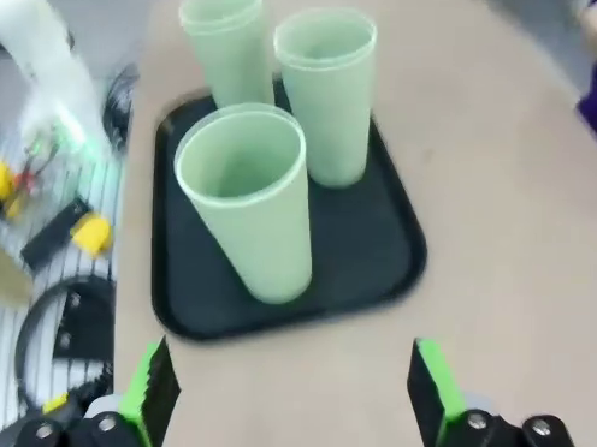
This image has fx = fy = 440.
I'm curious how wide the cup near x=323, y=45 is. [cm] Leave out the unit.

7.4

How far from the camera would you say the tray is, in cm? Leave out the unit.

41.1

